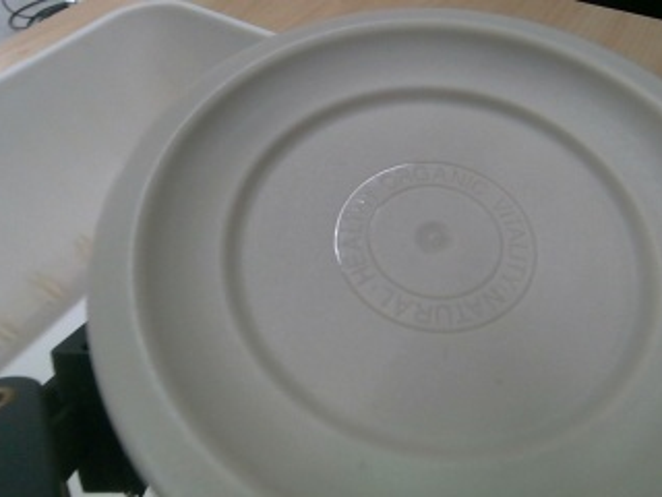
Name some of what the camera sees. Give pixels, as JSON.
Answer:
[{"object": "plate", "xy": [445, 257]}]

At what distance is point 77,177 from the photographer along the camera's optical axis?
0.209 metres

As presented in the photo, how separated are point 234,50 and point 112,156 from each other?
7.7 centimetres

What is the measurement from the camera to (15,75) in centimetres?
17.8

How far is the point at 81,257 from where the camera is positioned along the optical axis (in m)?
0.225

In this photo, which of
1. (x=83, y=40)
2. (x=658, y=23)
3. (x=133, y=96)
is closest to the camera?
(x=83, y=40)

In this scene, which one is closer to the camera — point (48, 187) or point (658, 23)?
point (48, 187)

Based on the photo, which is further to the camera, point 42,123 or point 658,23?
point 658,23

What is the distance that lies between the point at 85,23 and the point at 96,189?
10.36 inches

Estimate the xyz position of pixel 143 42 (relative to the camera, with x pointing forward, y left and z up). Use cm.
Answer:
(20.5, 8.2, 9.1)

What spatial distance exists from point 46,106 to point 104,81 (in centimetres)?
2.6

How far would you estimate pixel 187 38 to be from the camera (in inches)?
7.99

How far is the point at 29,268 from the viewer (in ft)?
0.684

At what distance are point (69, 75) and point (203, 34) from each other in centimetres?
5.6

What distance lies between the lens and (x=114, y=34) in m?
0.197

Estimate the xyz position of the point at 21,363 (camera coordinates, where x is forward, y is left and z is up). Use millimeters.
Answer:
(207, 135, -51)

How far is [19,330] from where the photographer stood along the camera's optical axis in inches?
8.31

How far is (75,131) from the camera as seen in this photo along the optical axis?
0.200 metres
